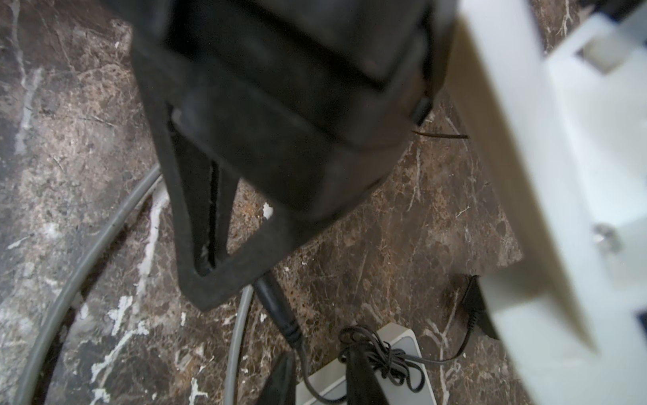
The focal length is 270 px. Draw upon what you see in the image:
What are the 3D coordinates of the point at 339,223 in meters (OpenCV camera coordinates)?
(0.013, 0.016, 0.213)

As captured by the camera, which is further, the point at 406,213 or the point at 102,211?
the point at 406,213

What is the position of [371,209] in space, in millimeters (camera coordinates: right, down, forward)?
(40, 6, 227)

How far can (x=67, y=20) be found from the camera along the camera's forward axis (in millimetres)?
159

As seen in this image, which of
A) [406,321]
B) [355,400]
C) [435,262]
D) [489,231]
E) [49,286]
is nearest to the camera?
[355,400]

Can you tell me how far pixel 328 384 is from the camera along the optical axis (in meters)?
0.170

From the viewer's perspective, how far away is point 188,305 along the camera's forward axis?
16.2 cm

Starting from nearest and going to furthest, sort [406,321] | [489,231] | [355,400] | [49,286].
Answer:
[355,400], [49,286], [406,321], [489,231]

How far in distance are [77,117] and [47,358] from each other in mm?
122

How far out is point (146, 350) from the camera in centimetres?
15.0

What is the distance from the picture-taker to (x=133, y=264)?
0.504ft

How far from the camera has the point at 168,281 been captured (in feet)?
0.522

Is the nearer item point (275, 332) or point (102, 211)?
point (102, 211)

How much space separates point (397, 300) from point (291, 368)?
16.3 cm

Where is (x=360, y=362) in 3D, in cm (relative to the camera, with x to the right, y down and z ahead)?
(1.2, 4.6, 8.2)

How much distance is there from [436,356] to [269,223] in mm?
236

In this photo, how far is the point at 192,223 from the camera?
0.086m

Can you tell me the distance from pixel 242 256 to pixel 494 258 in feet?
0.960

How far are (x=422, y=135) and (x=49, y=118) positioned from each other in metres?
0.277

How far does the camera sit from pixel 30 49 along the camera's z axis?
0.149 m

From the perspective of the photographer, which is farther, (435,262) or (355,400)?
(435,262)

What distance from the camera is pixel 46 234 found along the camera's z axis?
0.459 feet

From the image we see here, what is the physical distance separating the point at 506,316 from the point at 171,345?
0.171m
